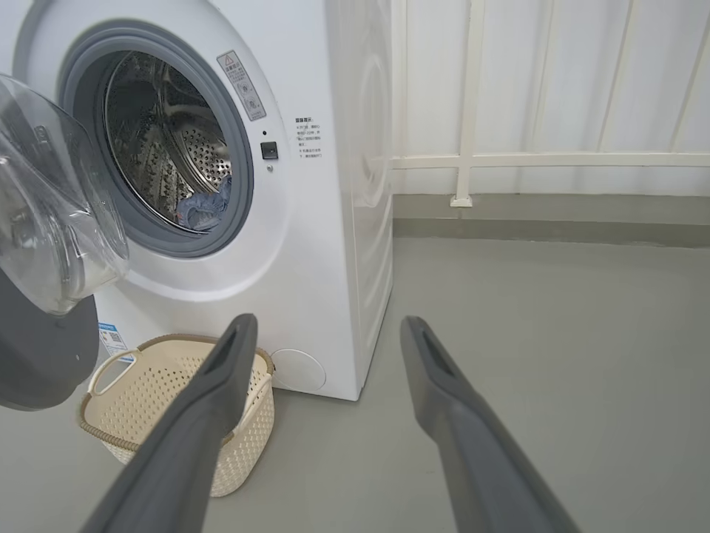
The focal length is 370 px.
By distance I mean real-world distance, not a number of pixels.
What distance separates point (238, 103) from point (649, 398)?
79.0cm

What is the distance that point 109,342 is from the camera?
0.718 meters

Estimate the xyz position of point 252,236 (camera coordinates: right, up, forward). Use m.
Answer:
(-0.151, 0.044, 0.523)

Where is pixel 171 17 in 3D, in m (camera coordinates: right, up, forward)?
(-0.209, 0.287, 0.386)

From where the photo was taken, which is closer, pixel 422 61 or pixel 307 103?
pixel 307 103

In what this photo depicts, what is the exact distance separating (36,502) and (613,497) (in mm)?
844

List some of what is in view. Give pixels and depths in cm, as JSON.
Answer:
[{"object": "basket", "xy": [156, 391], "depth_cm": 63.5}, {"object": "white railing", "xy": [585, 158], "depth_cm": 112.9}]

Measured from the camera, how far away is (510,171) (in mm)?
1274

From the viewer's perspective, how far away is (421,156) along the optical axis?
116.1 cm

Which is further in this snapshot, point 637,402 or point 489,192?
point 489,192

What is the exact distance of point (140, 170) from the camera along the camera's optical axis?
0.633 m

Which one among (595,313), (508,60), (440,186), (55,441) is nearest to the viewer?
(55,441)

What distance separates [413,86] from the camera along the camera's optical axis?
1.118 meters

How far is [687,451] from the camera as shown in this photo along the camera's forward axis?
549 millimetres

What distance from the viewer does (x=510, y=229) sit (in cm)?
120.5

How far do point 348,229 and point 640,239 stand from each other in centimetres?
109.4

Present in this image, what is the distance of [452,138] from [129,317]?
1031 mm

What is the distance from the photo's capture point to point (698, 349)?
2.405 ft
